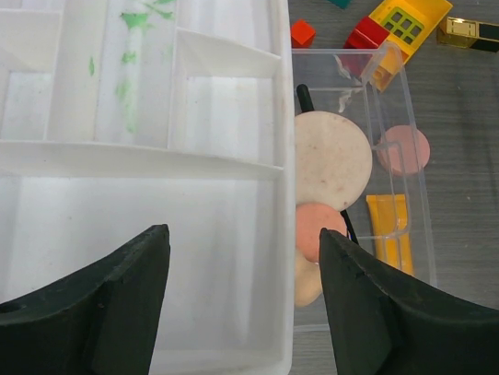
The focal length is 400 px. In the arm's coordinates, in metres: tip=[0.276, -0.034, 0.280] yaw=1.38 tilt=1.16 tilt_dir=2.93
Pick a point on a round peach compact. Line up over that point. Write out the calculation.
Round peach compact: at (331, 143)
Where the gripper would land: (238, 254)
Offset right in the picture ≈ 0.080 m
Offset up in the picture ≈ 0.104 m
Picture right, in the arm's axes = (cos(yaw), sin(yaw)) = (cos(1.38), sin(1.38)) = (0.190, 0.982)
Picture up, in the arm's axes = (-sin(yaw), cos(yaw)) = (-0.982, 0.190)
Move = offset right × picture right + offset up × picture up = 0.080 × (0.190, 0.982) + 0.104 × (-0.982, 0.190) = (-0.087, 0.098) m
Goal = tip + move = (0.276, -0.034) + (-0.087, 0.098) = (0.189, 0.064) m
Distance to move = √((-0.087)² + 0.098²) = 0.131 m
Lined up to begin with (within 0.02 m)? 0.131 ≥ 0.02, so no
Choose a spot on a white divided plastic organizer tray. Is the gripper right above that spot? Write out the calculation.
White divided plastic organizer tray: at (87, 115)
Where the gripper would land: (238, 254)
Offset right in the picture ≈ -0.081 m
Offset up in the picture ≈ 0.073 m
Picture right, in the arm's axes = (cos(yaw), sin(yaw)) = (cos(1.38), sin(1.38)) = (0.190, 0.982)
Picture up, in the arm's axes = (-sin(yaw), cos(yaw)) = (-0.982, 0.190)
Move = offset right × picture right + offset up × picture up = -0.081 × (0.190, 0.982) + 0.073 × (-0.982, 0.190) = (-0.087, -0.066) m
Goal = tip + move = (0.276, -0.034) + (-0.087, -0.066) = (0.189, -0.100) m
Distance to move = √((-0.087)² + (-0.066)²) = 0.109 m
Lined up (within 0.02 m)? 0.109 ≥ 0.02, so no
